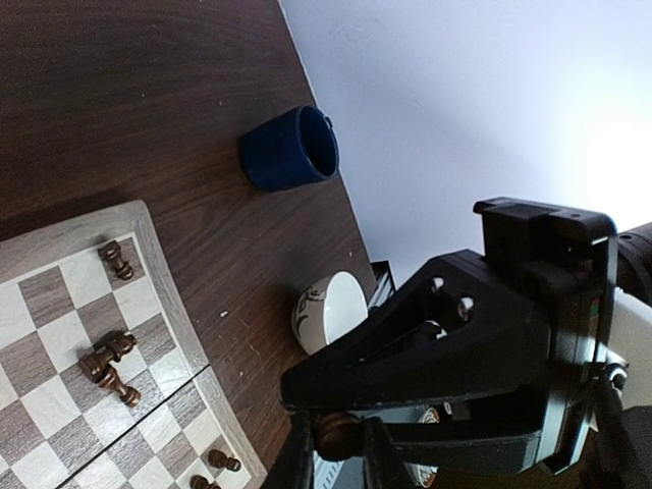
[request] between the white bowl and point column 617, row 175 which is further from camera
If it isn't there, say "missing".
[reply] Point column 617, row 175
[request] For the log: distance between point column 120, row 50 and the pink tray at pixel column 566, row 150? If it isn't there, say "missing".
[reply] missing
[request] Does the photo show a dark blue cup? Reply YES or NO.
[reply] YES
